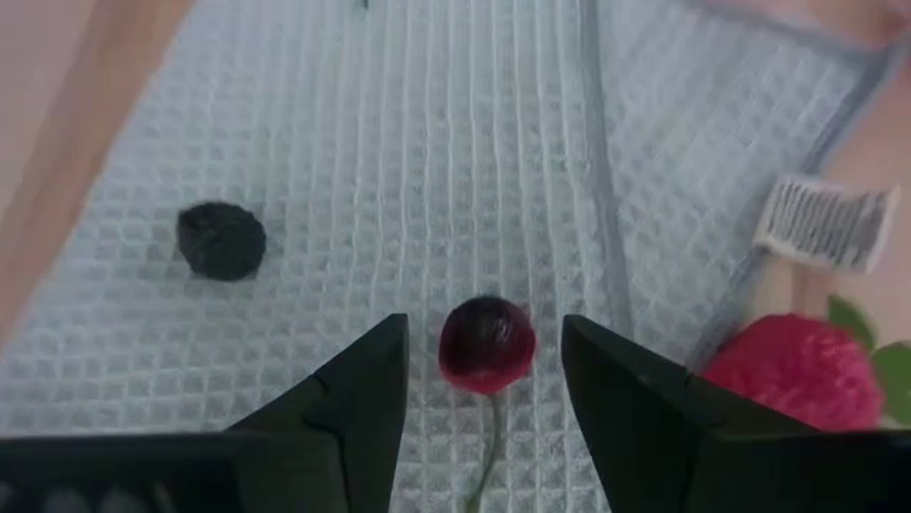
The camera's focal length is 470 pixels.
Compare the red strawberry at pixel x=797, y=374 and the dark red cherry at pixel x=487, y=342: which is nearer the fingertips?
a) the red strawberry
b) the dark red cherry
b)

